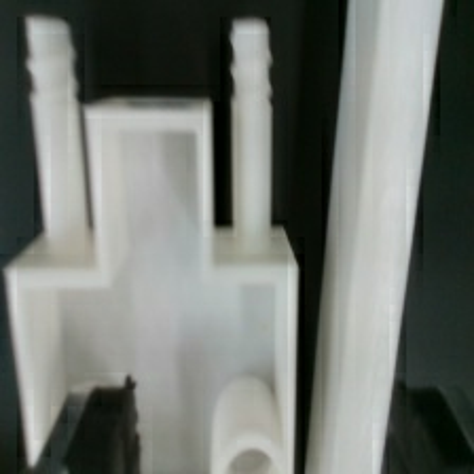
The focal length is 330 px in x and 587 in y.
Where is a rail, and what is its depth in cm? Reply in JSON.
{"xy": [381, 212], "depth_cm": 11.7}
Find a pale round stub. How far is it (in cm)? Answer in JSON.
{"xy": [250, 434], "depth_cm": 13.5}
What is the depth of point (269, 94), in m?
0.138
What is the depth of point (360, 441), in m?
0.132
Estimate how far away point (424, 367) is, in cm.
16.4
